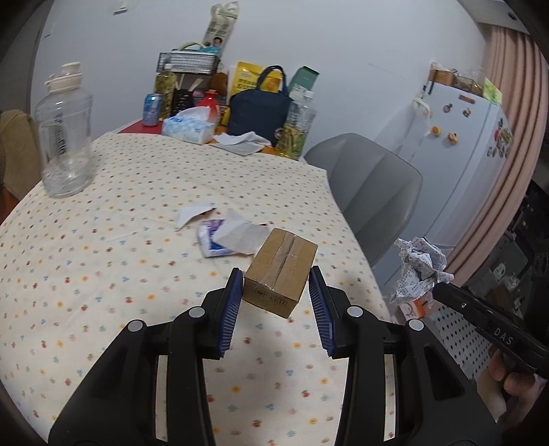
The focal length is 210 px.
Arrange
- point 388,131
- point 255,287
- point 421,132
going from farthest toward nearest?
point 388,131 → point 421,132 → point 255,287

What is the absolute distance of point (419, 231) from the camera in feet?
3.11

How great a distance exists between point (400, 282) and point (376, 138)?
1.17 m

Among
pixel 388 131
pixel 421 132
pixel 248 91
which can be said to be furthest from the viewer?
pixel 388 131

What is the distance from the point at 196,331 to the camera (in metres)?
0.07

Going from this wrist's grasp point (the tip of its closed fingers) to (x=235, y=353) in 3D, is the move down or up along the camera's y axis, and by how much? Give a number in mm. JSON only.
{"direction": "down", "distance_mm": 92}

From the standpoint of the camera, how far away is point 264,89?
2.344ft

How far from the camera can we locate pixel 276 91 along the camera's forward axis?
725 mm

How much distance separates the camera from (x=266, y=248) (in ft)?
0.41

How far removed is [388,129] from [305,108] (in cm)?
76.6

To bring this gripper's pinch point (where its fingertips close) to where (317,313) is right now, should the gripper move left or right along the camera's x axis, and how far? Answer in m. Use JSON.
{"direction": "right", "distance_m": 0.022}

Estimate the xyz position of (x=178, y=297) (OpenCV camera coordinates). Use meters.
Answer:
(-0.101, 0.082, 0.195)

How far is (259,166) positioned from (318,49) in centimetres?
76.8

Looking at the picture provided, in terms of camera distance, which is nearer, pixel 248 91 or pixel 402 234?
pixel 248 91

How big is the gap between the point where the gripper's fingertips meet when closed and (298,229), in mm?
235

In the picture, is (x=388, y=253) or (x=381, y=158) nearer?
(x=381, y=158)

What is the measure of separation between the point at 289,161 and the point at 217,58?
1.891 feet

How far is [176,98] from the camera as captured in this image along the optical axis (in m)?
0.68

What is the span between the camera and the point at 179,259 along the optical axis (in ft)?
0.77

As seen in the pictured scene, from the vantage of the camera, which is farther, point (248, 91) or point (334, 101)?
point (334, 101)

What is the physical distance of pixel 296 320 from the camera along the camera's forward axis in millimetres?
218

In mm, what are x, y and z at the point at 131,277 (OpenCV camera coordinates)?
(-159, 64, 190)

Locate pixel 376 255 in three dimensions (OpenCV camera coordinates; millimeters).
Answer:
(314, 109, 592)

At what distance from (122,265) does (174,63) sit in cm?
84.5

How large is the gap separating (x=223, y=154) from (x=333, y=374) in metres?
0.52

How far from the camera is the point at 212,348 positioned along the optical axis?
0.204 feet

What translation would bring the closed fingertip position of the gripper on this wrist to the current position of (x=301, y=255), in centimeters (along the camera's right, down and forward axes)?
(1.6, -1.4, -0.7)
